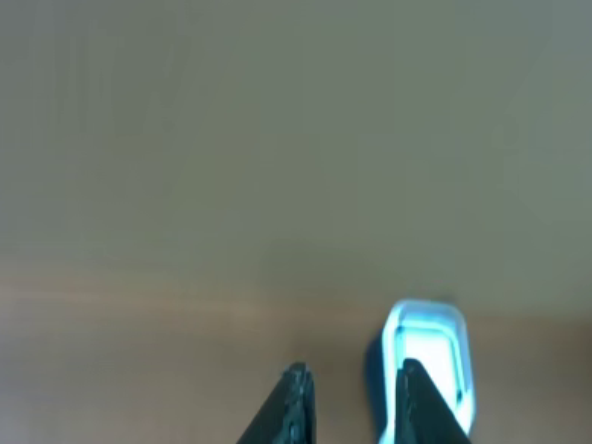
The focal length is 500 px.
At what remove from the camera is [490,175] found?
477 millimetres

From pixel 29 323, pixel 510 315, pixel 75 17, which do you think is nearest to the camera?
pixel 75 17

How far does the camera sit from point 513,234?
54.3 centimetres

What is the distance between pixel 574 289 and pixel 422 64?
43.8 cm

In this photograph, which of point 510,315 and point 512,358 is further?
point 510,315

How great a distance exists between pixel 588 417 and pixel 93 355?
1.822 feet

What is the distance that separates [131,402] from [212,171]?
0.694 feet

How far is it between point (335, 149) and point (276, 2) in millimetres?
138

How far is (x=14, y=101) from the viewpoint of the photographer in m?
0.385

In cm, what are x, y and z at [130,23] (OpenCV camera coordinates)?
(-11.2, -13.6, 35.0)

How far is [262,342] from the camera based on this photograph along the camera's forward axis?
524 millimetres

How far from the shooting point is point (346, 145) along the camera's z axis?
43.7 centimetres

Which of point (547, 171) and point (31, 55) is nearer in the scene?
point (31, 55)

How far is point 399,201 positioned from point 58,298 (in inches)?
13.45

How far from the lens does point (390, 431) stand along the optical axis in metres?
0.435

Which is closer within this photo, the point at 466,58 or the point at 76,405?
the point at 466,58

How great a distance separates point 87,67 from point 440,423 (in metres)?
0.371

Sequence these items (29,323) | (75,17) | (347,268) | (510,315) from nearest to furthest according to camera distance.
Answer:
(75,17)
(29,323)
(347,268)
(510,315)

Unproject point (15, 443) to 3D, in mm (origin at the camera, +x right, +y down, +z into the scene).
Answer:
(-211, 168, 405)

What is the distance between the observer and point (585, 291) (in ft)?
2.114

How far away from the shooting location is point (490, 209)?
51.1 cm

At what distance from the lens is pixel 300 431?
7.6 cm

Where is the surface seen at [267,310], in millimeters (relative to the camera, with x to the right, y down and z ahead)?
(-30, 98, 554)
